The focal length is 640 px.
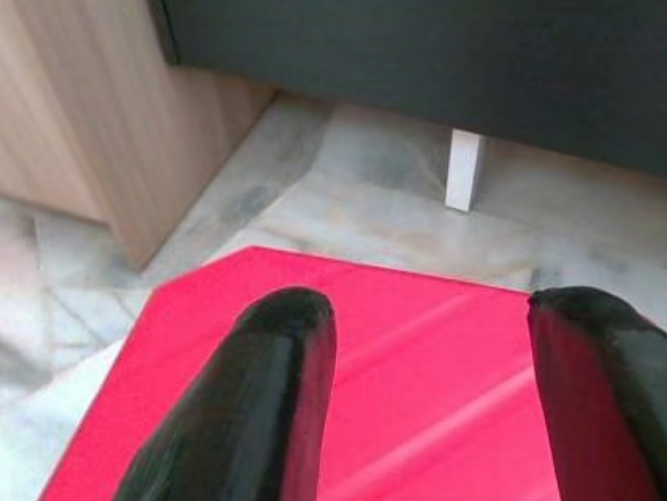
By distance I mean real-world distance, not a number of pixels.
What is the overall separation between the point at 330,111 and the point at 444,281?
848mm

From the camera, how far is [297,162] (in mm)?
1023

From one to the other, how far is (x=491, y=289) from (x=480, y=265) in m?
0.58

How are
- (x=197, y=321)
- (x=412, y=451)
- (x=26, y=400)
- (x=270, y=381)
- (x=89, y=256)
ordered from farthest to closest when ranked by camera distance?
(x=89, y=256) → (x=26, y=400) → (x=197, y=321) → (x=412, y=451) → (x=270, y=381)

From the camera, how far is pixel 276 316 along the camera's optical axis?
80mm

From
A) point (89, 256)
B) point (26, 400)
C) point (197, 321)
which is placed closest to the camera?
point (197, 321)

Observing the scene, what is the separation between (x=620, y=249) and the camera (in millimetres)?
867

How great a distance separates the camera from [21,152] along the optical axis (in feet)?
2.58

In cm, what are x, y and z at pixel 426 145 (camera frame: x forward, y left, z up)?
(103.8, -15.1, 17.0)

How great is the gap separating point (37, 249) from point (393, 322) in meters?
0.78

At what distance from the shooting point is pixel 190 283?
1.007 ft

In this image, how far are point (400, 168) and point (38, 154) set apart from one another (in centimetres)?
49.6

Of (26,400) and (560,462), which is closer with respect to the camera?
(560,462)

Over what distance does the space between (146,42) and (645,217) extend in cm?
71.3

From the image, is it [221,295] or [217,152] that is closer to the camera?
[221,295]

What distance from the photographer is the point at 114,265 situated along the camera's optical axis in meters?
0.90

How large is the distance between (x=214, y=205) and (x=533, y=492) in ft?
2.61

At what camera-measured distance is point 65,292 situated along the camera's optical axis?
2.872 feet

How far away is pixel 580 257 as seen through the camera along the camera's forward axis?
0.86 metres

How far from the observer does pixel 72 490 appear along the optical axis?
0.796ft

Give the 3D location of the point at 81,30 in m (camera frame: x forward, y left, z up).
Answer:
(0.688, 0.254, 0.221)

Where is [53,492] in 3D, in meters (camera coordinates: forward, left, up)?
(0.243, 0.104, -0.090)
